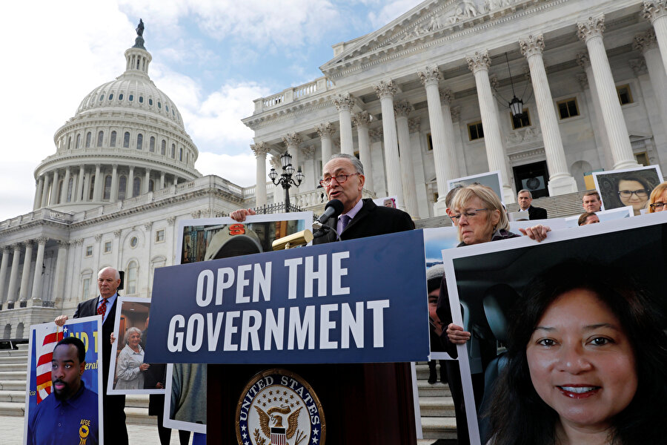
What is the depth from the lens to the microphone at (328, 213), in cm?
281.1
